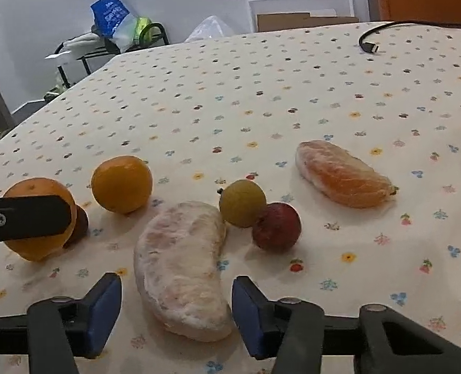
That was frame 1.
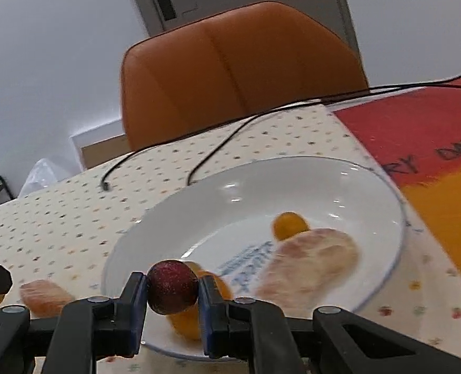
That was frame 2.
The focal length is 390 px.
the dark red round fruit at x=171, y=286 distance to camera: 0.124 metres
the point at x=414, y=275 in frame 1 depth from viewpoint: 0.159 metres
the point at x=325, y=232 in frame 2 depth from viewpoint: 0.251 metres
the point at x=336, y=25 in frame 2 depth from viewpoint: 1.570 metres
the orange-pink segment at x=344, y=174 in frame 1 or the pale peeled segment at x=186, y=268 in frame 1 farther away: the orange-pink segment
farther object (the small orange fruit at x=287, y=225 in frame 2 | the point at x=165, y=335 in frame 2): the small orange fruit at x=287, y=225 in frame 2
